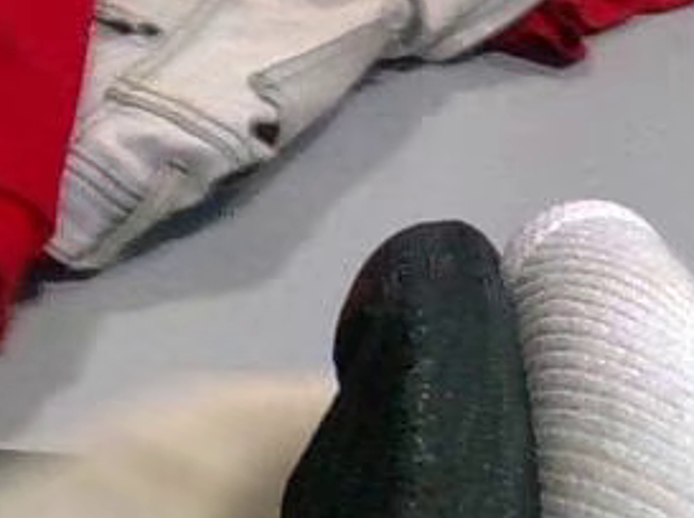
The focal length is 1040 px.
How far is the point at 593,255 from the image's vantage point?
3.19 inches

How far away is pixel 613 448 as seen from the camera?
63 millimetres

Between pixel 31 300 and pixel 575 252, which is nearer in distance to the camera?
pixel 575 252

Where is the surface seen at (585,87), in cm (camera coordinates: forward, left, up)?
(55.9, -13.3, 9.5)

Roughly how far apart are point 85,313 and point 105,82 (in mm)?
89

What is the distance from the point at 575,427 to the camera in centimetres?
6.5

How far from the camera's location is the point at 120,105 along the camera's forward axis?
14.95 inches

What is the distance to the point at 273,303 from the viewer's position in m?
0.369

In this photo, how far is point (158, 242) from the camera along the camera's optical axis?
1.334 ft

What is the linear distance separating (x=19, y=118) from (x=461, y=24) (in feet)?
0.959

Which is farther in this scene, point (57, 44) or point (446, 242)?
point (57, 44)

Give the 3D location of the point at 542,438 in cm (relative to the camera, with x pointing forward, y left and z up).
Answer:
(6.6, -1.3, -1.2)

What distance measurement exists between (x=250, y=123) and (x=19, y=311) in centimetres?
10.9

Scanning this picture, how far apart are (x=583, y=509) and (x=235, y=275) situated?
32.8 cm

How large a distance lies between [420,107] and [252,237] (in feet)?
0.515

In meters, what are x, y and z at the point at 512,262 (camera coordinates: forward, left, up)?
(0.087, -0.014, 0.000)

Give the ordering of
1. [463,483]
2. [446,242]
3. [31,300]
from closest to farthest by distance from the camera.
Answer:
[463,483], [446,242], [31,300]

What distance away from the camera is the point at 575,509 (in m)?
0.061

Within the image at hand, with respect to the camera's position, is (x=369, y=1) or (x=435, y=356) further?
(x=369, y=1)

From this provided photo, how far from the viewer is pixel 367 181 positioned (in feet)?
1.492

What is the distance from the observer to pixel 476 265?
77 mm

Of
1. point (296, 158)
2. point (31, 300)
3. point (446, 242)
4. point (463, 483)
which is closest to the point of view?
point (463, 483)
